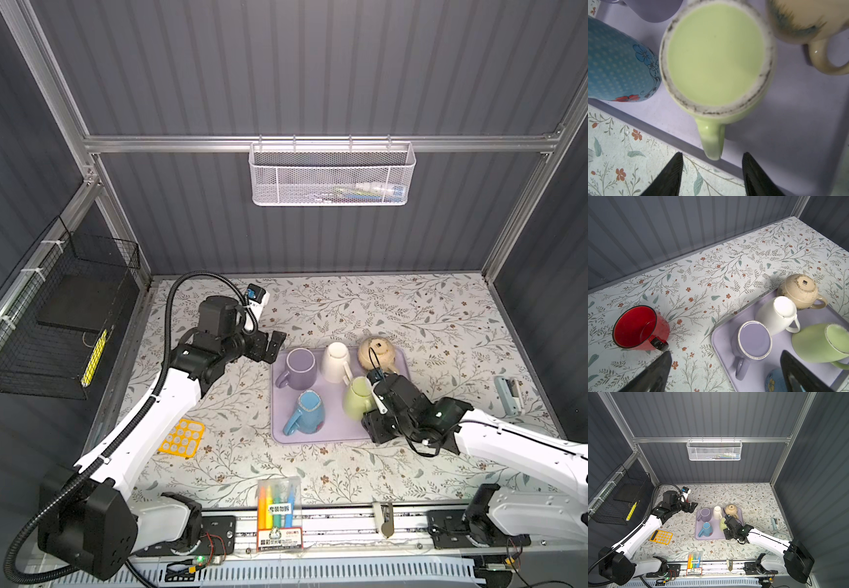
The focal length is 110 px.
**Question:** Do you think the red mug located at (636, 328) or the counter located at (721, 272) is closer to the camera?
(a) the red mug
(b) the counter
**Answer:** a

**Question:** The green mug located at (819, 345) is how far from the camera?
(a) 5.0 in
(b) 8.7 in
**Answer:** b

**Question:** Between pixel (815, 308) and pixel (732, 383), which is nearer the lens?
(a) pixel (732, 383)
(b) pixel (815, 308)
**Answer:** a

